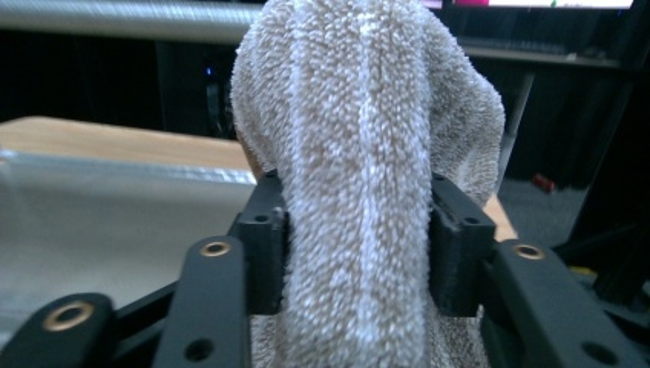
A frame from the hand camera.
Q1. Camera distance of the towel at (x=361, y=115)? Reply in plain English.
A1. Maybe 8.0 cm.

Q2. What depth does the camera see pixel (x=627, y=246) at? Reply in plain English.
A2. 104.4 cm or so.

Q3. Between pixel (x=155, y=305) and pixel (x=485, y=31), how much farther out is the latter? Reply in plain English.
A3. Looks like 132.9 cm.

